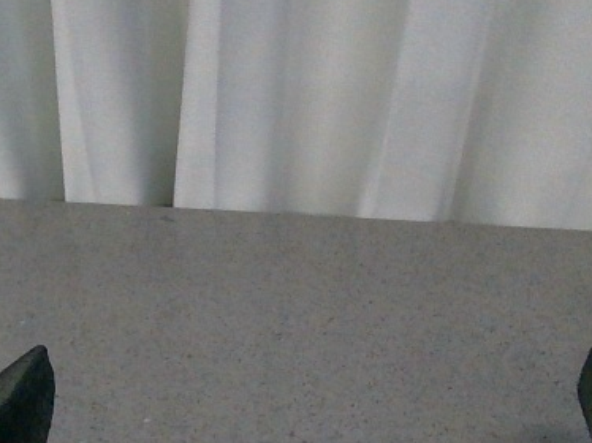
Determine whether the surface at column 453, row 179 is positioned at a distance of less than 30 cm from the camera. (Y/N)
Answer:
N
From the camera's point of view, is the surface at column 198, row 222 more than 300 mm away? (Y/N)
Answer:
Y
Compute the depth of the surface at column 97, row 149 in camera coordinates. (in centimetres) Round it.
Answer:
65 cm or so.
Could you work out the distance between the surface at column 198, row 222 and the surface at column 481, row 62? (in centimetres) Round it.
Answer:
I'd say 32 cm.
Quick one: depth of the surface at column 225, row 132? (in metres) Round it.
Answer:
Roughly 0.64 m.
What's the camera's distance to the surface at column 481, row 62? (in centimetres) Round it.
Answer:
The depth is 61 cm.
